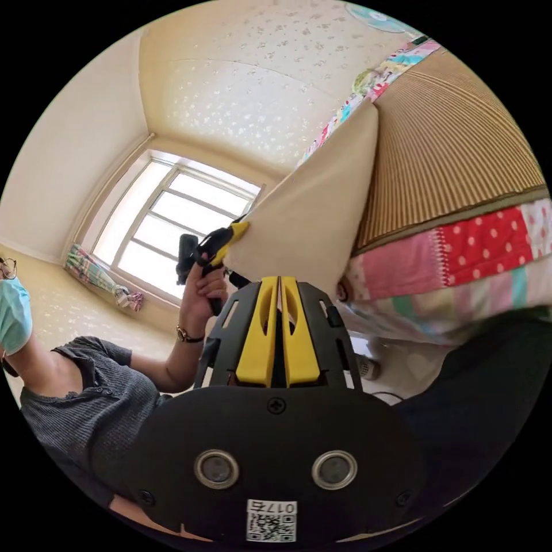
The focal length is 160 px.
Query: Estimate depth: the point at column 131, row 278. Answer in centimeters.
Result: 158.4
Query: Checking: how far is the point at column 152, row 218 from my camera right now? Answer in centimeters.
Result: 176.6
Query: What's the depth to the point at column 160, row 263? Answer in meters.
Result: 1.780
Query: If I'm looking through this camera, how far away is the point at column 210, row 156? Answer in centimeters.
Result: 183.5
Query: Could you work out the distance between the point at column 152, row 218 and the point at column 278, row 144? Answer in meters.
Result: 1.958
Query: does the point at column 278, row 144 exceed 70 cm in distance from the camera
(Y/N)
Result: Y
